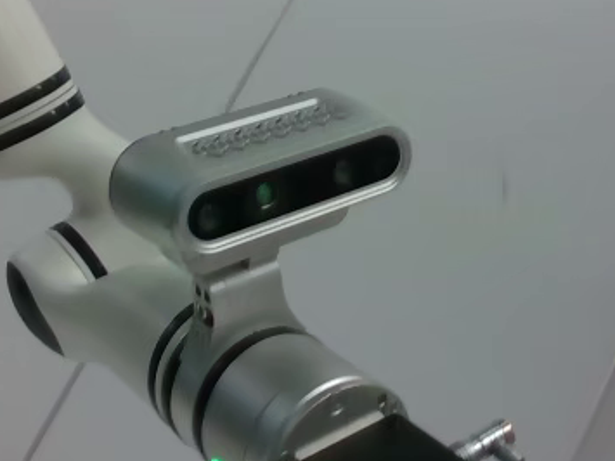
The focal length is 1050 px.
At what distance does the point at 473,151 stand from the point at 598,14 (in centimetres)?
16.7

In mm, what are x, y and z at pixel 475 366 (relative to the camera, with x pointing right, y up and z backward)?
(142, -115, -887)

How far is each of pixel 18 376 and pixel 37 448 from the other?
56 mm

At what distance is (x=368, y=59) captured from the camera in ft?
2.795

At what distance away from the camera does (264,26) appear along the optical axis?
0.825 metres

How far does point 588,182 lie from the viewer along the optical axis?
2.969 feet

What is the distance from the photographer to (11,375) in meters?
0.790

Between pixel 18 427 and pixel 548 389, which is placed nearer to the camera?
pixel 18 427

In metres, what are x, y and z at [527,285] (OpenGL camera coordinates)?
(0.189, -0.047, -0.895)

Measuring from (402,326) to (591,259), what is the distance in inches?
7.14

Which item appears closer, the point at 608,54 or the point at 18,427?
the point at 18,427

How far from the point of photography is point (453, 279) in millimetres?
879

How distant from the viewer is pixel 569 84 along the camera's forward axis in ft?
2.945

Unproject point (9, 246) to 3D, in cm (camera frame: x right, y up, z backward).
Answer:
(-21.8, -1.2, -78.2)

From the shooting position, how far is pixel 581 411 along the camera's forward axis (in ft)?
2.984

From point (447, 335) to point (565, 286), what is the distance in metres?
0.115

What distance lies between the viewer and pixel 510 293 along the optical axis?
0.892 meters

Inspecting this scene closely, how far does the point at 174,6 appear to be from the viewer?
0.803m

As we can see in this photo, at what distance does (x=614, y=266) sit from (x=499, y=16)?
0.240 m

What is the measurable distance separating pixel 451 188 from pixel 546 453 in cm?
24.4
